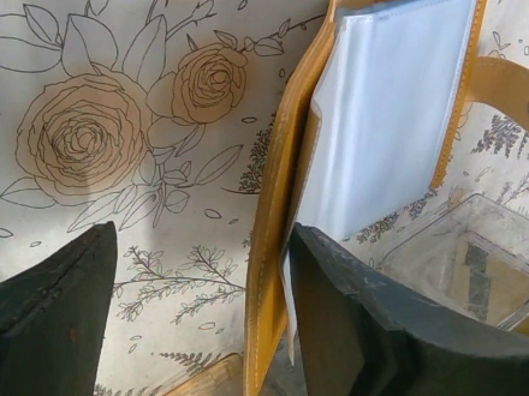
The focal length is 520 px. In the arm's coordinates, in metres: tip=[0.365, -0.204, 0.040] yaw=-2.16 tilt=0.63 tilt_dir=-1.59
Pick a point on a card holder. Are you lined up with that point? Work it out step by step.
Card holder: pixel (495, 83)
Going straight down, the gripper lands at: (161, 190)
Offset right in the picture ≈ 0.148 m
Offset up in the picture ≈ 0.013 m
Picture right, in the arm's axes = (cos(yaw), sin(yaw)) = (cos(-2.16), sin(-2.16)) = (-0.556, -0.831)
Picture up, in the arm's axes = (-sin(yaw), cos(yaw)) = (0.831, -0.556)
Move = offset right * picture right + offset up * picture up = 0.148 * (-0.556, -0.831) + 0.013 * (0.831, -0.556) = (-0.071, -0.130) m
Target = tip + move = (0.365, -0.204) + (-0.071, -0.130) = (0.294, -0.334) m
Length of the move = sqrt((-0.071)^2 + (-0.130)^2) = 0.148 m
Lined up (within 0.02 m)? 0.148 >= 0.02, so no
